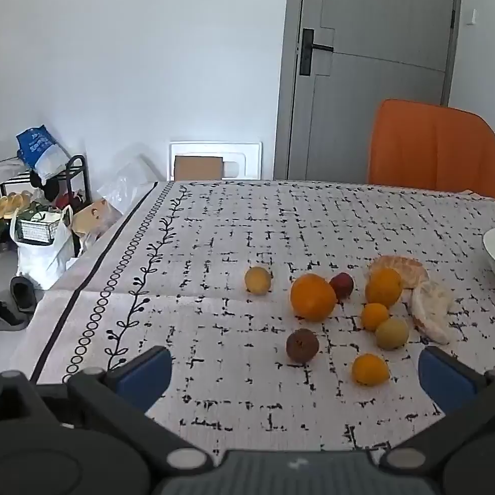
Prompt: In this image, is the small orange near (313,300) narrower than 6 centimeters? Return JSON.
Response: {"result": true}

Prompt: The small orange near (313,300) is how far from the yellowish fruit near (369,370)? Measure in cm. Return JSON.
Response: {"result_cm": 8.3}

